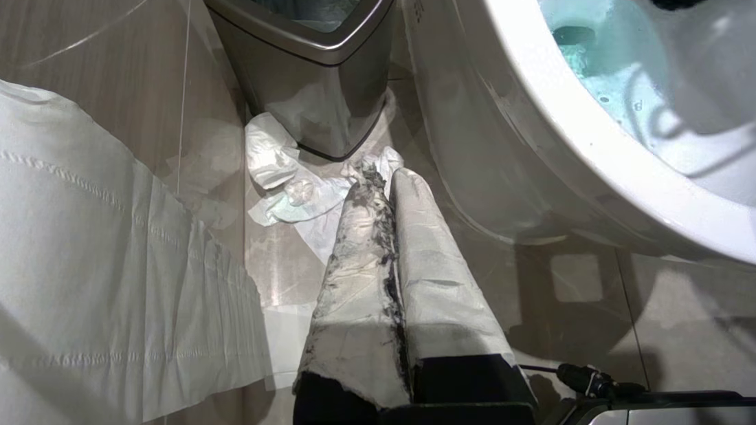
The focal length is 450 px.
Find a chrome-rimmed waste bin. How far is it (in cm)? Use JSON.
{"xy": [311, 60], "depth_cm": 55.0}
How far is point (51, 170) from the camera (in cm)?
12.9
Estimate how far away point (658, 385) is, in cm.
69.0
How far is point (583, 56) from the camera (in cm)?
58.9
